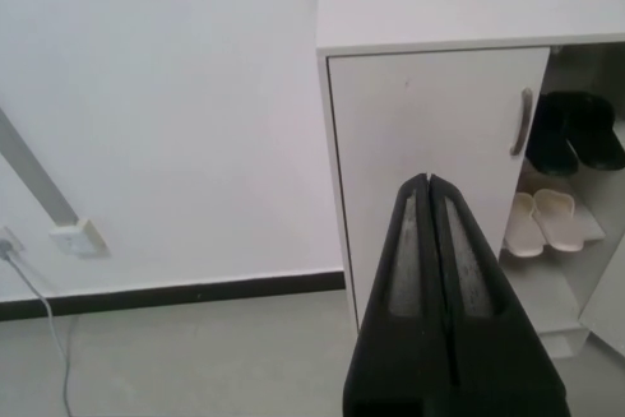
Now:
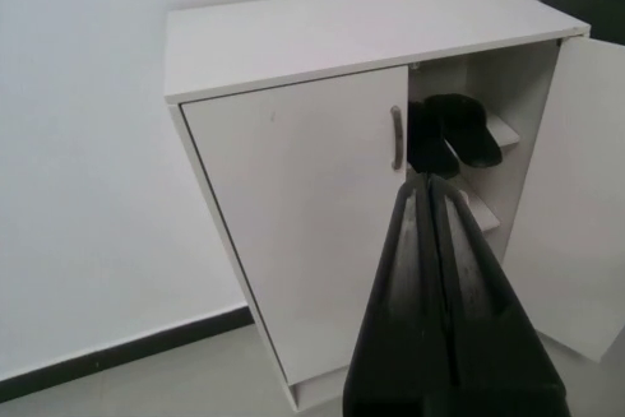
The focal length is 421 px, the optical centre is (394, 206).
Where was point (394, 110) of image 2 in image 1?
[526, 93]
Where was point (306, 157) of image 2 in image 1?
[430, 128]
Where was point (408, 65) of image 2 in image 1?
[551, 47]
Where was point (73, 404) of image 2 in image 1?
[174, 326]
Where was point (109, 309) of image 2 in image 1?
[216, 248]
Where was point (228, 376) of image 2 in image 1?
[306, 333]
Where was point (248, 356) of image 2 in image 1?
[325, 319]
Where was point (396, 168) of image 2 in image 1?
[513, 154]
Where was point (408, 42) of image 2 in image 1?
[555, 24]
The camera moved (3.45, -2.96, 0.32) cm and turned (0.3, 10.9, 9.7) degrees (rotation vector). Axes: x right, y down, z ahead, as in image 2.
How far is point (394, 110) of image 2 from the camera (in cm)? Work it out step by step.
Same point in image 1: (526, 93)
Lens distortion: small
Without the rotation = (526, 93) rotated by (-0.3, -10.9, -9.7) degrees = (423, 86)
Disparity in x = 423 − 394 = 29 px
Pixels from centre = 423 − 394 = 29 px
Depth = (focal length × move right − pixels from centre × move ahead) ÷ disparity = (421 × 3.45 − 29 × 0.32) ÷ 29 = (1452.45 − 9.28) ÷ 29 = 1443.17 ÷ 29 = 49.8 cm
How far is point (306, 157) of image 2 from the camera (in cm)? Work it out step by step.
Same point in image 1: (430, 128)
Lens distortion: small
Without the rotation = (430, 128) rotated by (-0.3, -10.9, -9.7) degrees = (336, 132)
Disparity in x = 336 − 306 = 30 px
Pixels from centre = 336 − 394 = -58 px
Depth = (focal length × move right − pixels from centre × move ahead) ÷ disparity = (421 × 3.45 − (-58) × 0.32) ÷ 30 = (1452.45 − (-18.56)) ÷ 30 = 1471.01 ÷ 30 = 49.0 cm
